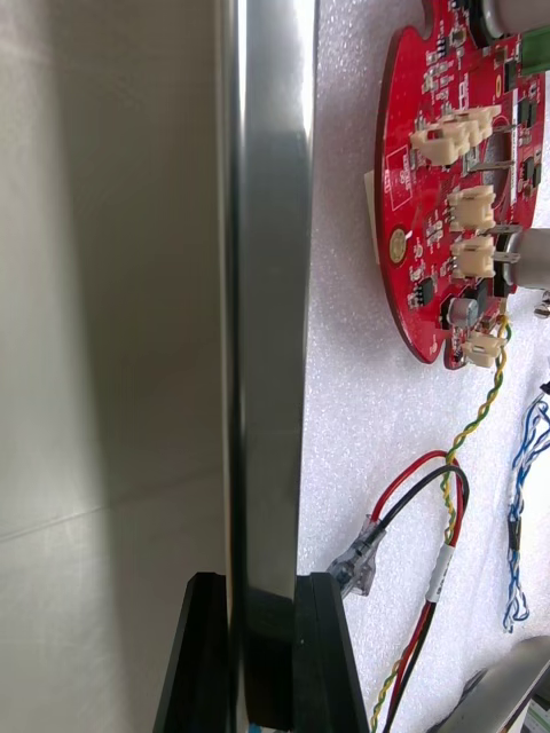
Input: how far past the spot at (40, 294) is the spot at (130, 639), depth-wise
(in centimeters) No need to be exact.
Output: 4cm
